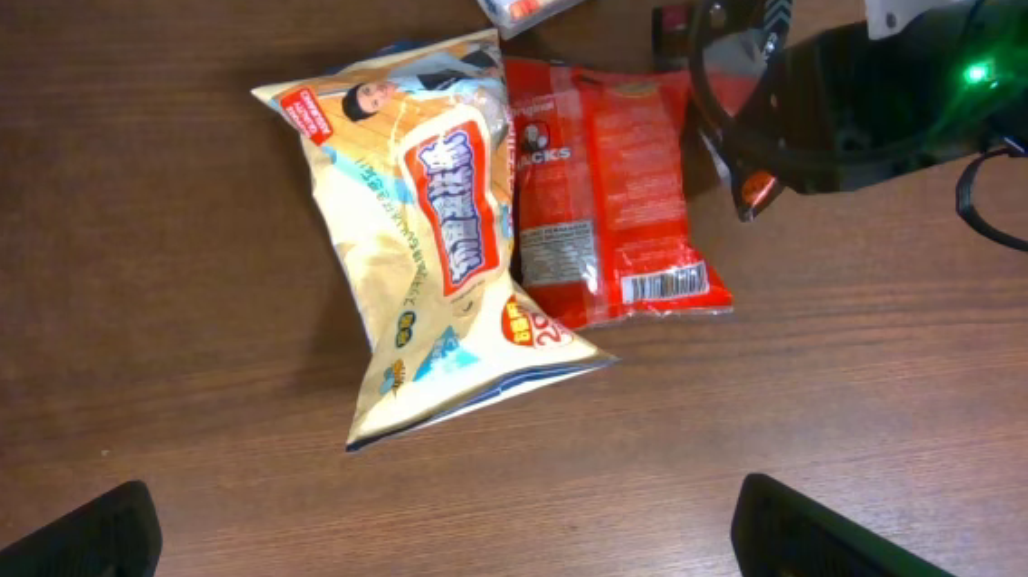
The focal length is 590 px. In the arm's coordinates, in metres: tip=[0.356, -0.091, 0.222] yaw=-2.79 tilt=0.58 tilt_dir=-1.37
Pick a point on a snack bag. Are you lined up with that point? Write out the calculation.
Snack bag: at (399, 120)
Spot straight below the gripper: (409, 419)
Offset right in the picture ≈ -0.008 m
Offset up in the picture ≈ 0.144 m
Picture right, in the arm's axes = (cos(yaw), sin(yaw)) = (cos(-2.79), sin(-2.79)) = (-0.939, -0.344)
Picture up, in the arm's axes = (-sin(yaw), cos(yaw)) = (0.344, -0.939)
Move = offset right × picture right + offset up × picture up = -0.008 × (-0.939, -0.344) + 0.144 × (0.344, -0.939) = (0.057, -0.132) m
Goal = tip + move = (0.356, -0.091) + (0.057, -0.132) = (0.413, -0.223) m
Distance to move = √(0.057² + (-0.132)²) = 0.144 m
Lined up (within 0.02 m)? 0.144 ≥ 0.02, so no
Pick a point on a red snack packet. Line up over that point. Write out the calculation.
Red snack packet: at (616, 266)
Spot straight below the gripper: (409, 419)
Offset right in the picture ≈ 0.105 m
Offset up in the picture ≈ 0.077 m
Picture right, in the arm's axes = (cos(yaw), sin(yaw)) = (cos(-2.79), sin(-2.79)) = (-0.939, -0.344)
Picture up, in the arm's axes = (-sin(yaw), cos(yaw)) = (0.344, -0.939)
Move = offset right × picture right + offset up × picture up = 0.105 × (-0.939, -0.344) + 0.077 × (0.344, -0.939) = (-0.072, -0.108) m
Goal = tip + move = (0.356, -0.091) + (-0.072, -0.108) = (0.284, -0.199) m
Distance to move = √((-0.072)² + (-0.108)²) = 0.130 m
Already lined up (within 0.02 m)? 0.130 ≥ 0.02, so no
